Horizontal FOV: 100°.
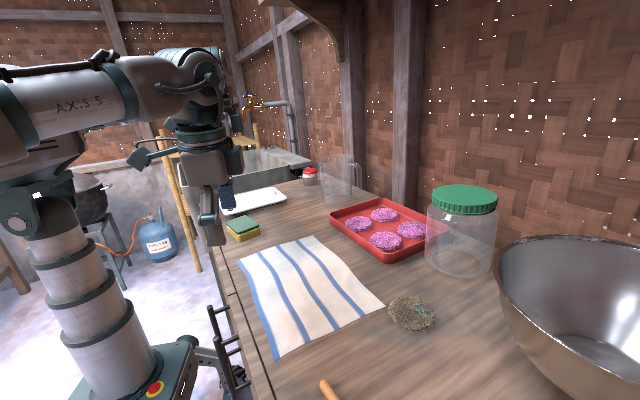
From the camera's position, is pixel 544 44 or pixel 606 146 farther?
pixel 544 44

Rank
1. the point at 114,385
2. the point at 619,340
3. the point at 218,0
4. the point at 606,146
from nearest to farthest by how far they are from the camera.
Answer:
the point at 619,340, the point at 606,146, the point at 114,385, the point at 218,0

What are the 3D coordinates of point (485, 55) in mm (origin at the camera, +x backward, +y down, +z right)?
(-604, -321, 368)

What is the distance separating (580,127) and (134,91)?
2.269ft

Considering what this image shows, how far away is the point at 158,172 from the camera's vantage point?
2.274 meters

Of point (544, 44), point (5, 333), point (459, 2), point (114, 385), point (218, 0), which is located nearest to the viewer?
point (544, 44)

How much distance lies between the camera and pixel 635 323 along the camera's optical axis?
36.3cm

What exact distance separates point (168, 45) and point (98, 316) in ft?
7.095

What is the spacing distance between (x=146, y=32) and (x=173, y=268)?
1.795m

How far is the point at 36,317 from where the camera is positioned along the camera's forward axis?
172.5cm

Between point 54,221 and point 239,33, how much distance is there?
83.16 inches

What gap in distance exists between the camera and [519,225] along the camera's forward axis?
2.065ft

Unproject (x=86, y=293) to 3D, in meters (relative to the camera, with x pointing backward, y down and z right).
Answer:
(-0.675, 0.232, -0.580)

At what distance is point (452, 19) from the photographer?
0.649 meters

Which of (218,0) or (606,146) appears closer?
(606,146)

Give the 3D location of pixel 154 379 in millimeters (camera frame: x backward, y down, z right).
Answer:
(-828, 547, -504)

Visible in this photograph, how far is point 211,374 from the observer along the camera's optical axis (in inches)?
49.69

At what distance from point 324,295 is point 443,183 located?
504mm

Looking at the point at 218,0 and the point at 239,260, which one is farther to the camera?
the point at 218,0

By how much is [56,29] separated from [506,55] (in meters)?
2.628

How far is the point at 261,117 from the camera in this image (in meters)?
2.231

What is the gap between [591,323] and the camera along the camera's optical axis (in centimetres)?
38.5

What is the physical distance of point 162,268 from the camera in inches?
83.31
